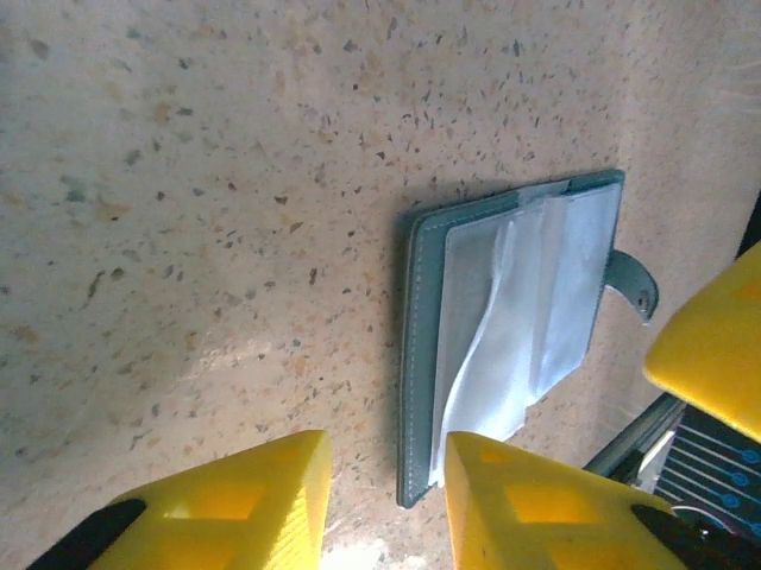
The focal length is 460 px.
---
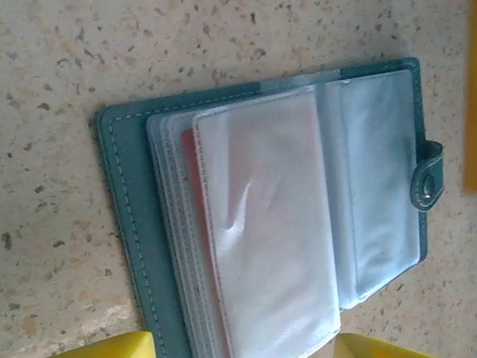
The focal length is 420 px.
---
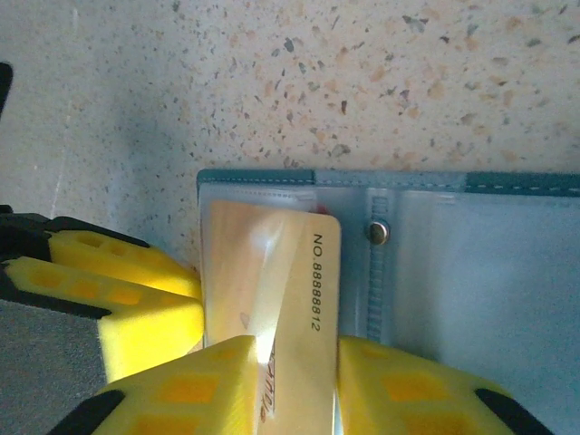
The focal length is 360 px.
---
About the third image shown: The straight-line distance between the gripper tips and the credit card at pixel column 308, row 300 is 1.4 cm.
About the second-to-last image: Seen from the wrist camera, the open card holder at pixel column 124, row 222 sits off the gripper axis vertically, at 1.2 cm up.
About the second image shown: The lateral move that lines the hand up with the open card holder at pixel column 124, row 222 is 3.4 cm left.
